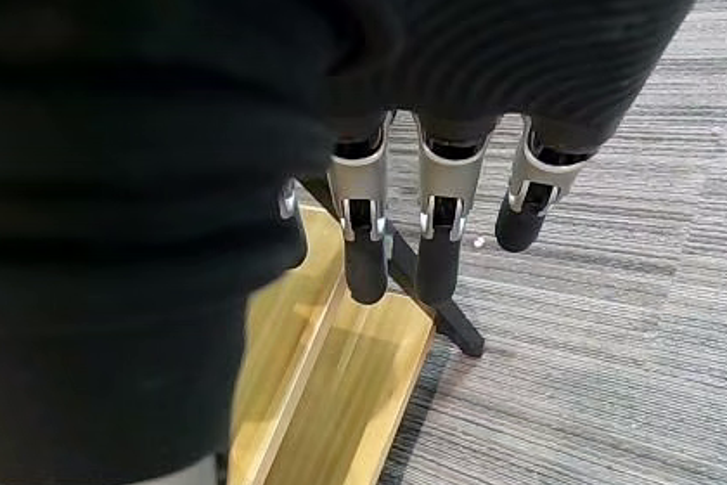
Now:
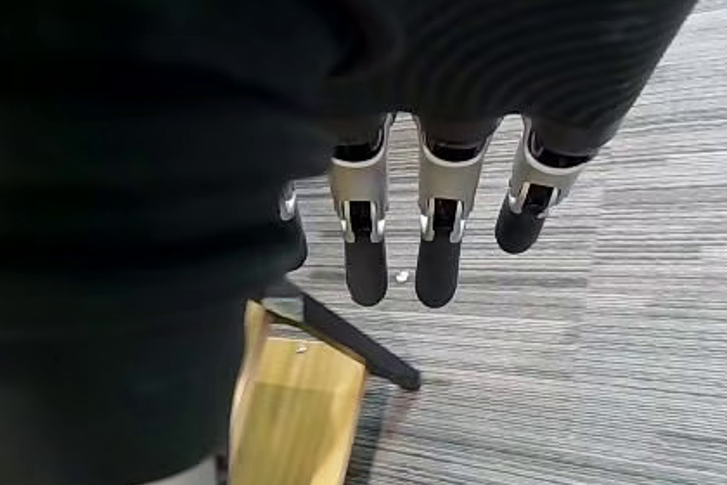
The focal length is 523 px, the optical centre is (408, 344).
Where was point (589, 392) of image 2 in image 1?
[660, 383]
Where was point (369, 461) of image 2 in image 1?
[420, 420]
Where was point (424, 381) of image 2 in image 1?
[487, 350]
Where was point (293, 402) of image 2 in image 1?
[357, 348]
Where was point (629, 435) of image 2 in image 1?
[696, 432]
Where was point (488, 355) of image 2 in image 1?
[558, 332]
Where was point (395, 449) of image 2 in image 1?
[448, 412]
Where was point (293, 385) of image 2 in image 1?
[359, 332]
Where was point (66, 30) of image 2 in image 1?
on the gripper
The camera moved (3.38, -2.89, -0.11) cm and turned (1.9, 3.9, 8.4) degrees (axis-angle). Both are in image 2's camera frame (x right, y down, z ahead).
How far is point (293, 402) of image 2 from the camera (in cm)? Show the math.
Same point in image 1: (357, 348)
Lens distortion: small
Corrected for the turn = (357, 348) rotated by (-1.9, -3.9, -8.4) degrees = (323, 376)
Parallax in x = 323 - 293 = 30 px
Pixels from centre = 323 - 408 = -85 px
Depth = (focal length · move right - pixels from centre · move ahead) / parallax = (523 · 3.38 - (-85) · (-0.11)) / 30 = (1767.74 - 9.35) / 30 = 1758.39 / 30 = 58.6 cm
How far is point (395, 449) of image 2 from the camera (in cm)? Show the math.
Same point in image 1: (448, 412)
Lens distortion: small
Corrected for the turn = (448, 412) rotated by (-1.9, -3.9, -8.4) degrees = (423, 425)
Parallax in x = 423 - 395 = 28 px
Pixels from centre = 423 - 408 = 15 px
Depth = (focal length · move right - pixels from centre · move ahead) / parallax = (523 · 3.38 - 15 · (-0.11)) / 28 = (1767.74 - (-1.65)) / 28 = 1769.39 / 28 = 63.2 cm
